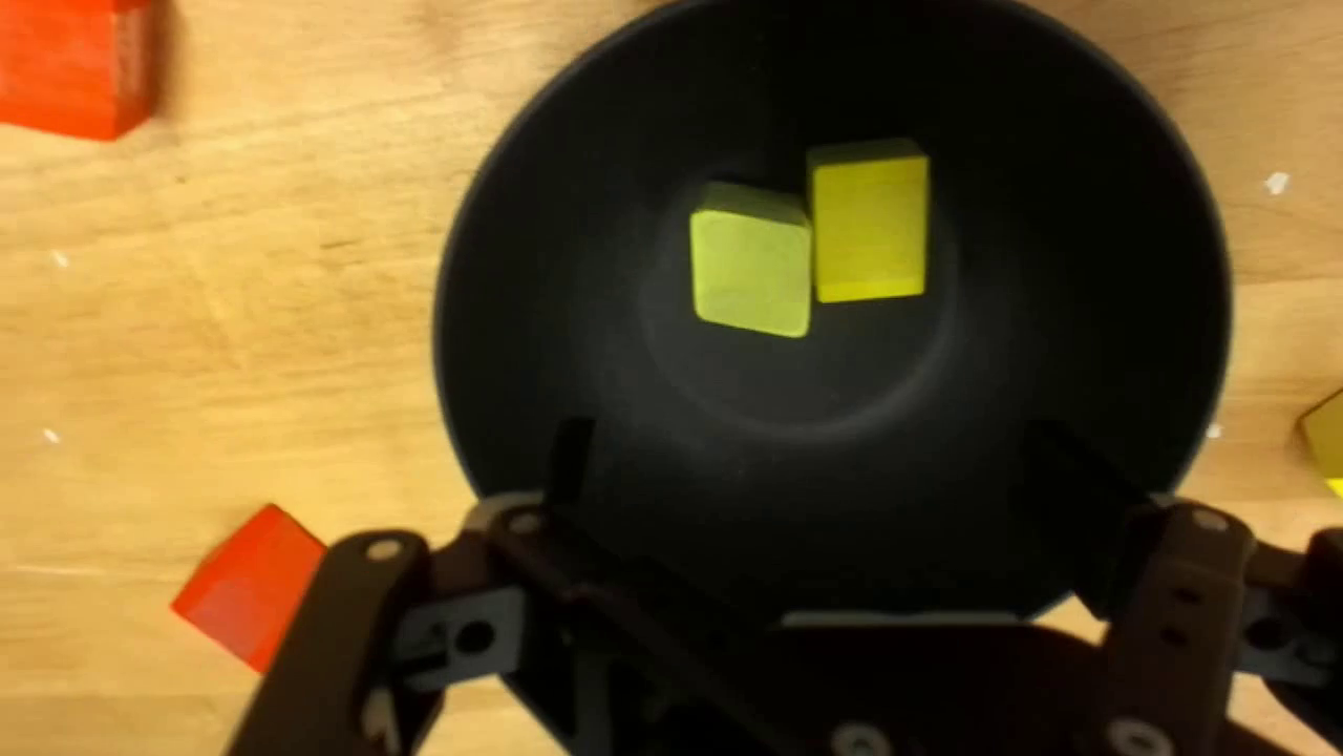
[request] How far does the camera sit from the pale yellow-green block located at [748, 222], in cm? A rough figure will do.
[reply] 19 centimetres
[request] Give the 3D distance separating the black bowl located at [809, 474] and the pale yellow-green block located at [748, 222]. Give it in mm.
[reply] 84 millimetres
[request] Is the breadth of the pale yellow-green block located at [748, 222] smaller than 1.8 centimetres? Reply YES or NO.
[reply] NO
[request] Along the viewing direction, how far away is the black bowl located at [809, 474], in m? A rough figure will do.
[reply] 0.23 metres
